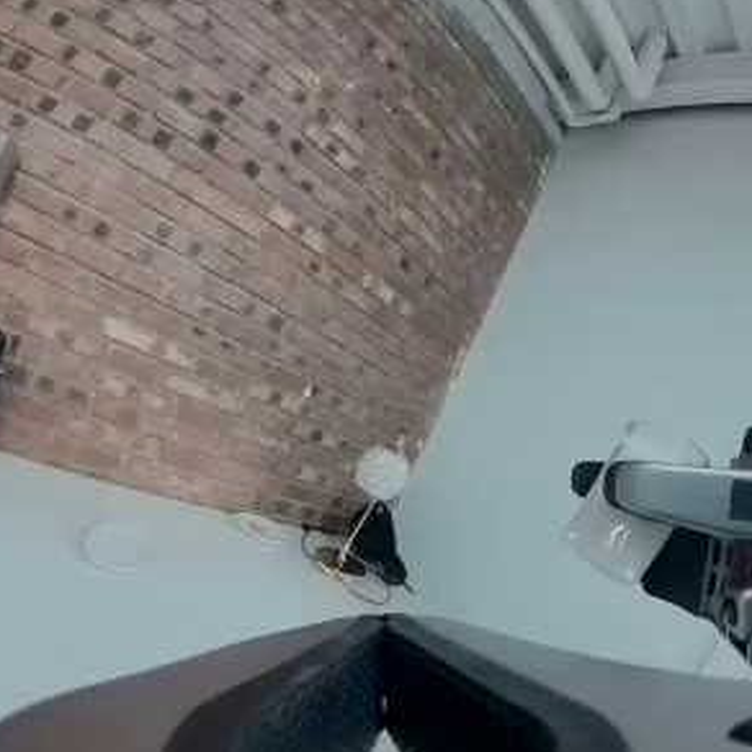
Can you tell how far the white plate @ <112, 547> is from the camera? 60.1 cm.
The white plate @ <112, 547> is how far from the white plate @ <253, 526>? 43.0 cm.
